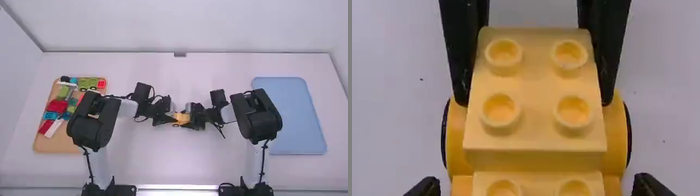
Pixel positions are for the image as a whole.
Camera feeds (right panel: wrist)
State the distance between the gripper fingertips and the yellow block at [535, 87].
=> The yellow block at [535, 87] is 3.6 cm away.
